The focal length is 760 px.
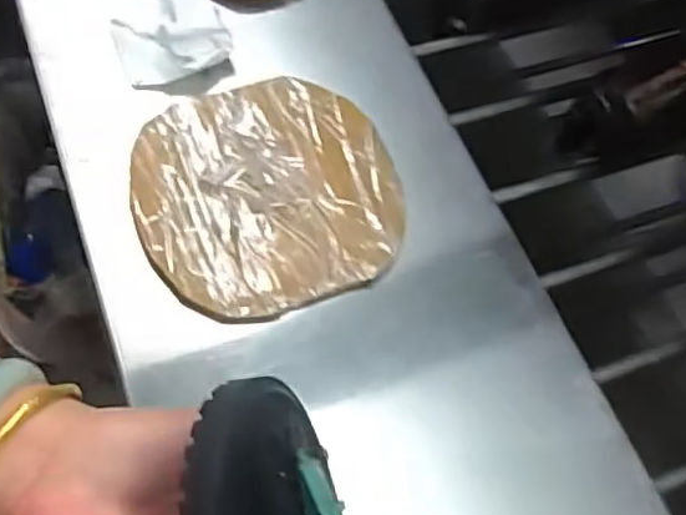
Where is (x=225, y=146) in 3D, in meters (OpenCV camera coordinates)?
(-0.070, -0.066, 0.439)

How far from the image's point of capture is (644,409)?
852mm

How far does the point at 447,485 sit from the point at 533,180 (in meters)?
0.213

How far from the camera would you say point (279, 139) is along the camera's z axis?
0.452 meters

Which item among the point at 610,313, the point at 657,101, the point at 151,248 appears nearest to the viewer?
the point at 151,248

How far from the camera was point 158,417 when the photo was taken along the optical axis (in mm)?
310

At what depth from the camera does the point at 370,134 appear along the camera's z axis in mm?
476

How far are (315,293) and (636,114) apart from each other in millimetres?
264

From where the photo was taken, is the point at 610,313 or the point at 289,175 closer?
the point at 289,175

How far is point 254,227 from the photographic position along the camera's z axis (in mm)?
425

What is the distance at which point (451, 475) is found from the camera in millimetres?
434

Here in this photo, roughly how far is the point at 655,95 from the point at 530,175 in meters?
0.100

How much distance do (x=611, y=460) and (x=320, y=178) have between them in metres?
0.217

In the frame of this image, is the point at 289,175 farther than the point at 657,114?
No

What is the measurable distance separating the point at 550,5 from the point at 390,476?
1.224ft

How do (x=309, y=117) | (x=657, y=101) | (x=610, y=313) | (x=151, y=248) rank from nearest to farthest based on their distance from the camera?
(x=151, y=248)
(x=309, y=117)
(x=657, y=101)
(x=610, y=313)

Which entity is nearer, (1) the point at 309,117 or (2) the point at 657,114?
(1) the point at 309,117

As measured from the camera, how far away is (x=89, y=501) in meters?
0.298

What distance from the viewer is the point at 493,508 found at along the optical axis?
0.425 meters

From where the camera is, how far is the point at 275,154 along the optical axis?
44.4 centimetres

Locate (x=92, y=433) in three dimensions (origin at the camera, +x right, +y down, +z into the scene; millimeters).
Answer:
(-100, 69, 300)

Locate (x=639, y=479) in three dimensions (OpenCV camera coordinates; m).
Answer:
(0.151, 0.113, 0.422)
